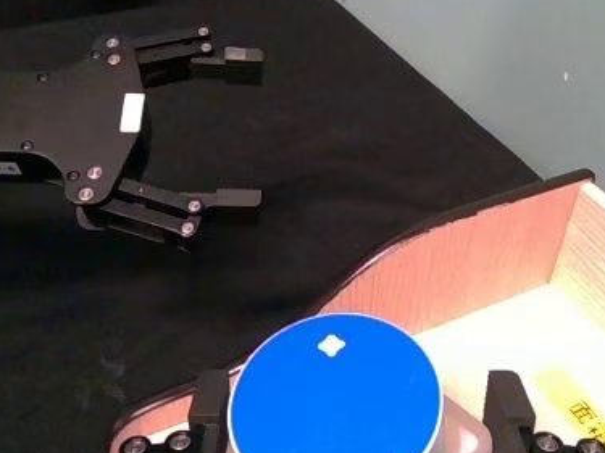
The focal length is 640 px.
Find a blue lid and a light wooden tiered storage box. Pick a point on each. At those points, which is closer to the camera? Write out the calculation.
Blue lid: at (337, 400), depth ≈ 14.3 cm
Light wooden tiered storage box: at (542, 282), depth ≈ 26.3 cm
Comparison: 14.3 < 26.3
Answer: blue lid
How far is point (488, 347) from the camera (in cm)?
24.1
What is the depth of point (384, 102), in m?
0.549
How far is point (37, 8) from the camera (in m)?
0.812
